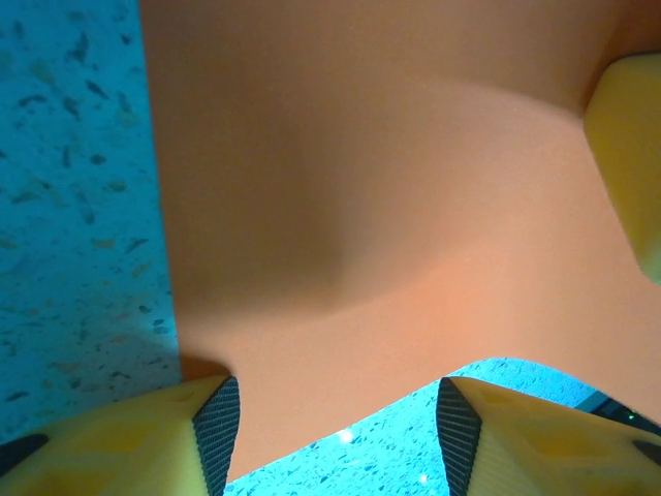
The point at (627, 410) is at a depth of 357 mm.
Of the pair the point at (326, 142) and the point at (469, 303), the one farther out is the point at (469, 303).
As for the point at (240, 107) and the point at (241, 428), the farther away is the point at (241, 428).
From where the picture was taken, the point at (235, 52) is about 61 mm away.
